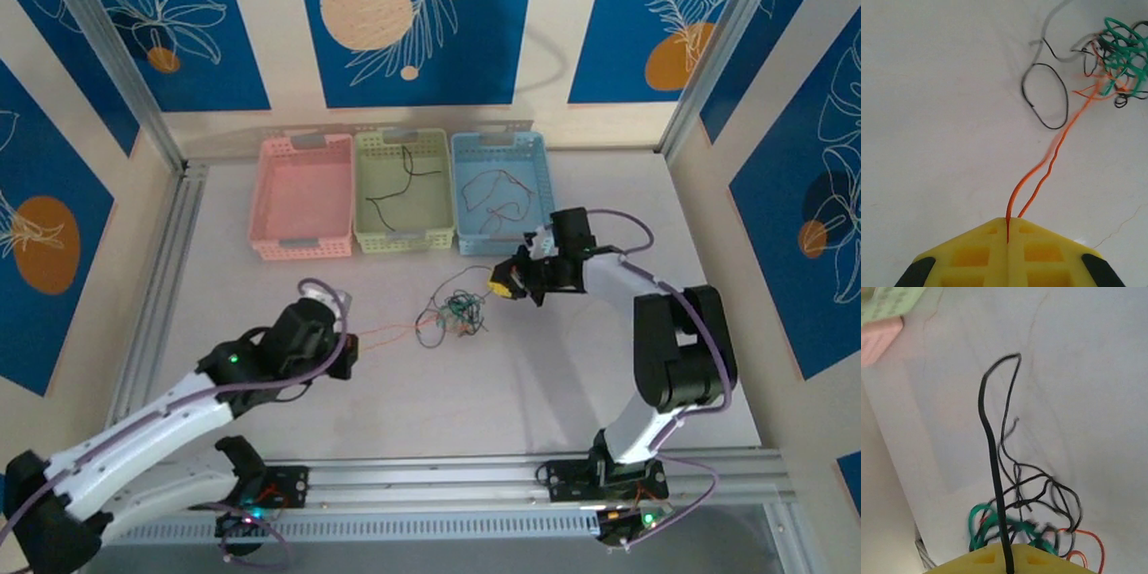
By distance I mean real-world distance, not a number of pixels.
The estimated distance from pixel x=977, y=343 to pixel x=975, y=555 is 18.2 cm.
The distance from pixel x=982, y=550 to pixel x=956, y=356 is 21.1 cm.
The difference in camera distance, pixel x=956, y=356 minus pixel x=994, y=336, is 5.5 cm.
How much farther pixel x=940, y=390 is than pixel x=1099, y=474 from the camera: 14.8 cm.
Along the camera's viewing axis, pixel x=977, y=343 is 23.5 cm out.
Seen from the camera, pixel x=982, y=550 lies at a depth of 8.3 cm.
As the crow flies, pixel x=1099, y=474 to pixel x=994, y=336 is 11.2 cm.
